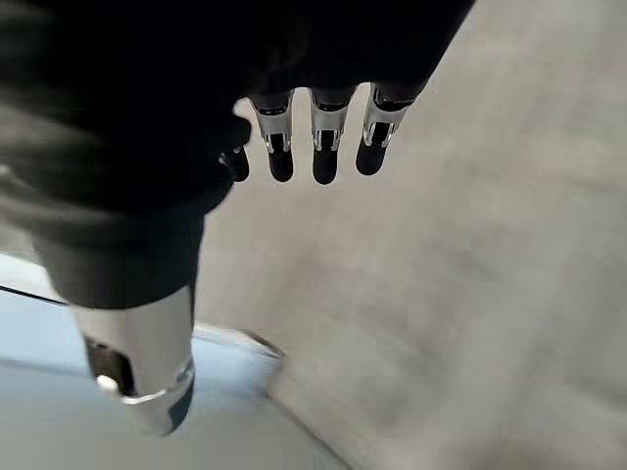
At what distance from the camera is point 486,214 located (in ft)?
2.471

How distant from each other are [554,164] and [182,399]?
0.901 metres

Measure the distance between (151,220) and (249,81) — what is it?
0.027 m

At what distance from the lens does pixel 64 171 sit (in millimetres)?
43

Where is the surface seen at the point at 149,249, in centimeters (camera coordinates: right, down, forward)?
(-2.5, 0.0, 5.2)

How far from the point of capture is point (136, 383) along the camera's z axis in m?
0.063

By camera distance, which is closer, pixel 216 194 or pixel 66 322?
pixel 216 194

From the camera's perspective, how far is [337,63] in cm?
5.6

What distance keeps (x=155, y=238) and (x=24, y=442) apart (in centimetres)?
51.9

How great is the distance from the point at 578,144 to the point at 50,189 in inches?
37.13

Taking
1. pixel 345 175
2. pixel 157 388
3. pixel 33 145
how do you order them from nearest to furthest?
pixel 33 145
pixel 157 388
pixel 345 175

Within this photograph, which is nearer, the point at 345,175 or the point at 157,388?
the point at 157,388

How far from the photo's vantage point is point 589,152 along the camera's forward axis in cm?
66.4

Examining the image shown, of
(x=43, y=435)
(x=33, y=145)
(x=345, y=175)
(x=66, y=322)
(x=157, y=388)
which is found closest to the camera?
(x=33, y=145)

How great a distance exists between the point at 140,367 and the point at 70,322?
707 mm

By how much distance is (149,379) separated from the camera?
0.063 m

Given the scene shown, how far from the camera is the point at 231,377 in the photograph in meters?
0.825

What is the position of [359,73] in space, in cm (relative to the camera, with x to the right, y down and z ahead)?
(1.2, -3.4, 6.0)

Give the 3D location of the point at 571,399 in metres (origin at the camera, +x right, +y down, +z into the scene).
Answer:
(0.474, 0.258, 0.533)

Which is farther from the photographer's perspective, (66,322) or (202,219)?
(66,322)

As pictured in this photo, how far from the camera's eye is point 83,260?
5.0 cm

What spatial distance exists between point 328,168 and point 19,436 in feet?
1.676

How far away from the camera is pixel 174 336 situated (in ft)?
0.206
